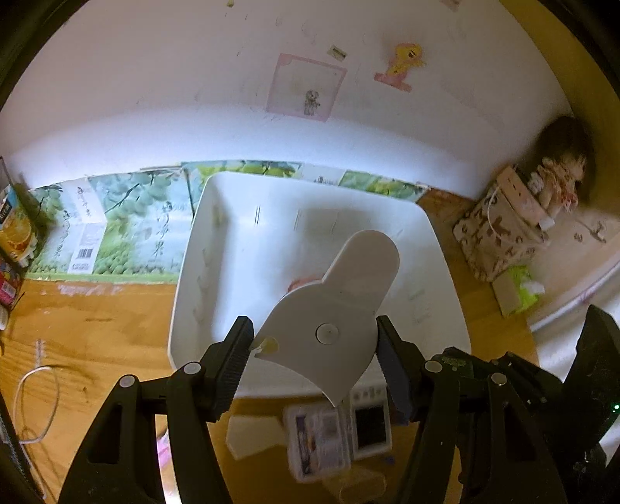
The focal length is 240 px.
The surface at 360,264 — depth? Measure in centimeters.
11
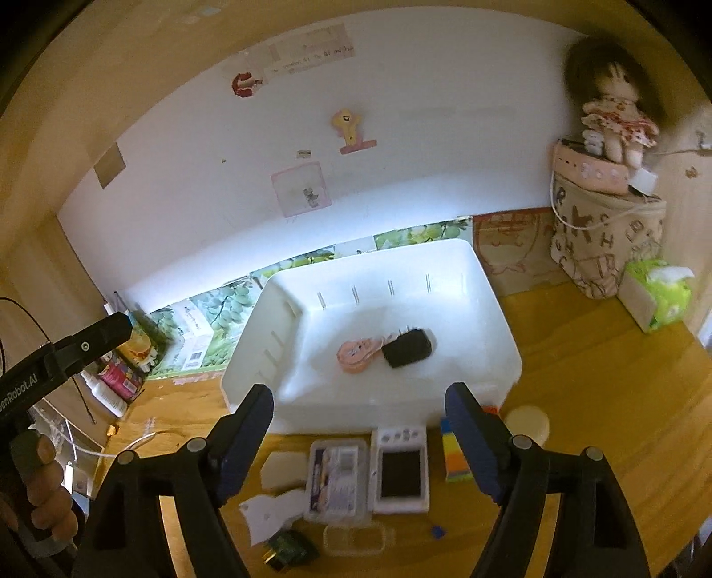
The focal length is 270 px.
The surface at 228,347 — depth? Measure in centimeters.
47
